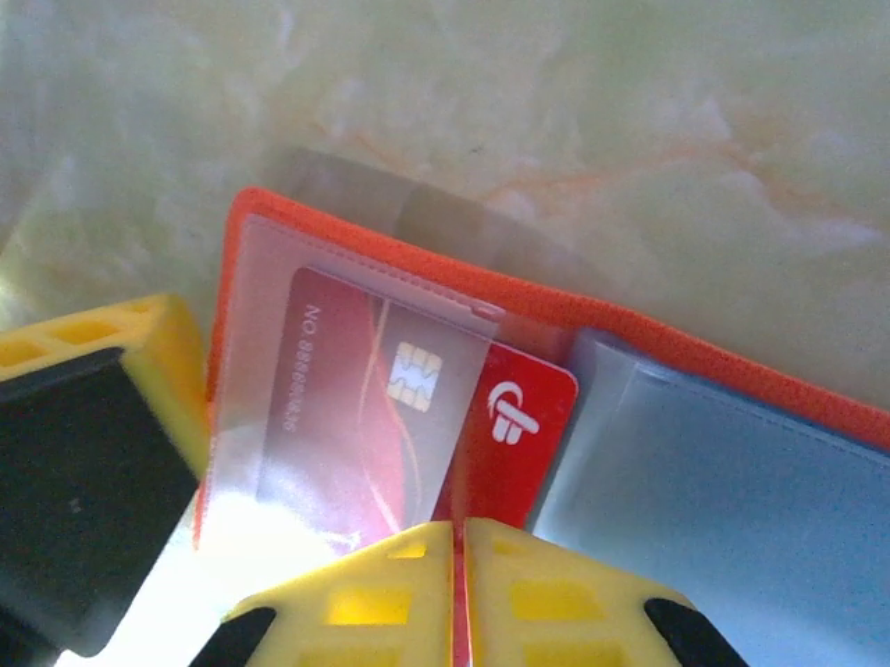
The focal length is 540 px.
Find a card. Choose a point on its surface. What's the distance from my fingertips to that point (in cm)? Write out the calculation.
Where the fingertips would meet: pixel (459, 546), depth ≈ 9.3 cm
Card: pixel (523, 399), depth ≈ 9.4 cm
Ahead = object depth − fingertip depth = 9.4 − 9.3 = 0.1 cm
Right of the fingertips ≈ 1.1 cm
Down from the fingertips ≈ -2.5 cm
Straight-line distance = √(ahead² + right² + down²) = √(0.1² + 1.1² + (-2.5)²) = 2.7 cm
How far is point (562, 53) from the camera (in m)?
0.086
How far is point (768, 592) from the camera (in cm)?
8.6
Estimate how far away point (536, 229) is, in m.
0.094
